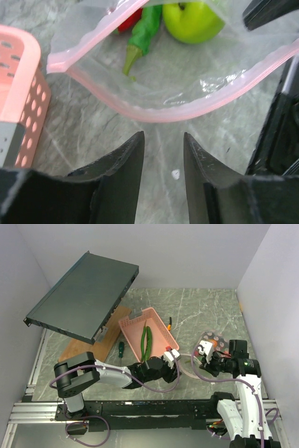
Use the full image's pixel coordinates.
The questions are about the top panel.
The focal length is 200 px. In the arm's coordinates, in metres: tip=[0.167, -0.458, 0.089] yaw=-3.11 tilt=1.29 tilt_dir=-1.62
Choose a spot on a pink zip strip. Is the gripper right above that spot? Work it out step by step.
Pink zip strip: at (185, 109)
Where the gripper would land: (148, 154)
Error right in the image: about 0.019 m
Error up in the image: about 0.026 m
Image right, in the arm's axes = (cos(yaw), sin(yaw)) = (cos(-3.11), sin(-3.11)) = (-1.000, -0.032)
Image up, in the arm's axes = (-sin(yaw), cos(yaw)) = (0.032, -1.000)
Move = error right * image right + error up * image up = 0.019 * (-1.000, -0.032) + 0.026 * (0.032, -1.000) = (-0.018, -0.027) m
Target = tip + move = (0.167, -0.458) + (-0.018, -0.027) = (0.149, -0.485) m
Distance to move = sqrt((-0.018)^2 + (-0.027)^2) = 0.032 m
Lined up (within 0.02 m)? 0.032 >= 0.02, so no
